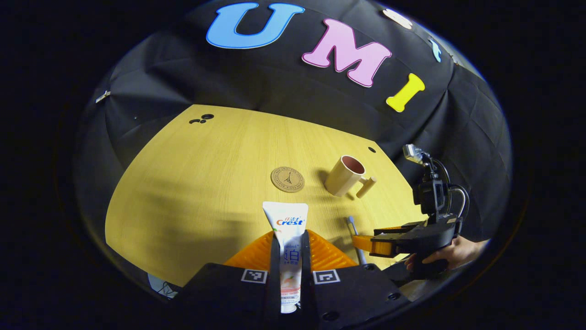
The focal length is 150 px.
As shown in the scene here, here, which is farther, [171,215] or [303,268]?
[171,215]

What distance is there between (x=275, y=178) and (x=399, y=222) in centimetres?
46.4

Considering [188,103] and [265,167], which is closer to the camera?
[265,167]

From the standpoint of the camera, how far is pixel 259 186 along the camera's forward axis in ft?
1.13

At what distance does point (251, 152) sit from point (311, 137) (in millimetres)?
292

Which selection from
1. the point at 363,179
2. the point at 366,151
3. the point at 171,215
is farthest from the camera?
the point at 366,151

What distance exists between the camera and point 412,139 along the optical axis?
0.76 m

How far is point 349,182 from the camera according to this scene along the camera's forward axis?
358 millimetres

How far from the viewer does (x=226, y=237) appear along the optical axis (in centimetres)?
22.6

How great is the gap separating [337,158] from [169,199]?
56.1 centimetres

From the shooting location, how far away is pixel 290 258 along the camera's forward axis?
0.11 metres

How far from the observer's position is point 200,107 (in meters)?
0.53

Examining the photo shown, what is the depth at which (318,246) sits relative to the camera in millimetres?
105

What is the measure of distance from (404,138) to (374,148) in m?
0.30

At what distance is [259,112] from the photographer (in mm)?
635

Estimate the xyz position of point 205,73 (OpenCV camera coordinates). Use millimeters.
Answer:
(-351, -441, 387)

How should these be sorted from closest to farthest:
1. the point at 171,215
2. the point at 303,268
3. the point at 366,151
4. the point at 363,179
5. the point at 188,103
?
the point at 303,268, the point at 171,215, the point at 363,179, the point at 188,103, the point at 366,151

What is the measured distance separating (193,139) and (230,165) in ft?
0.59

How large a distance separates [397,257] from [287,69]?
0.83 m

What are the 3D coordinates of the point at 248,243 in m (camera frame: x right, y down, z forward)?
(-0.082, 0.155, 0.232)

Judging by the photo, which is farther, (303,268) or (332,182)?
(332,182)

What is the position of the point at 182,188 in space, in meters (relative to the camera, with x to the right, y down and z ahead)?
(-0.244, 0.048, 0.259)

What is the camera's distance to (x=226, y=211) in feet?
0.88
